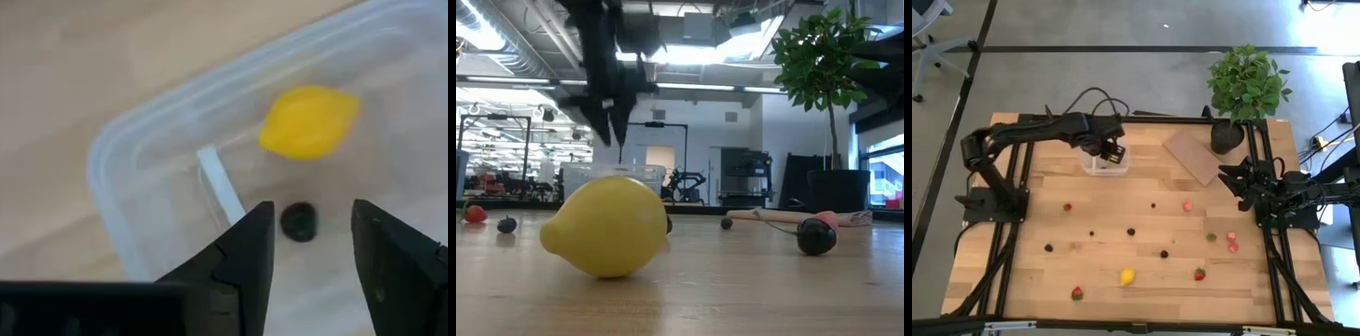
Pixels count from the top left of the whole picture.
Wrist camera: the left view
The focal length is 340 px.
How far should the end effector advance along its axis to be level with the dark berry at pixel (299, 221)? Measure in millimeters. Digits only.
95
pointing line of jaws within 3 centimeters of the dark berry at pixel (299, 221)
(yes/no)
no
